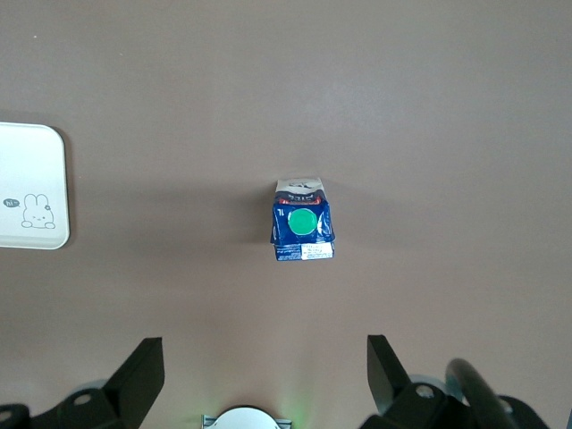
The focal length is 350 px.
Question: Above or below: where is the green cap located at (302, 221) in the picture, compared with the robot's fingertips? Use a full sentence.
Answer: In the picture, the green cap located at (302, 221) is above the robot's fingertips.

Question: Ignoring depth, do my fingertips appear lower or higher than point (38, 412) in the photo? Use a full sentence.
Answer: In the photo, the fingertips appear higher than point (38, 412).

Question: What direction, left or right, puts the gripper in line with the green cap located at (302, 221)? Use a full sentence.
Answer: From the hand's current position, the green cap located at (302, 221) is to the right.

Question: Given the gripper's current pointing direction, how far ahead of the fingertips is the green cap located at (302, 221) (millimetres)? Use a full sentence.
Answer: Only counting the approach direction, the green cap located at (302, 221) is forward of the fingertip plane by 259 millimetres.

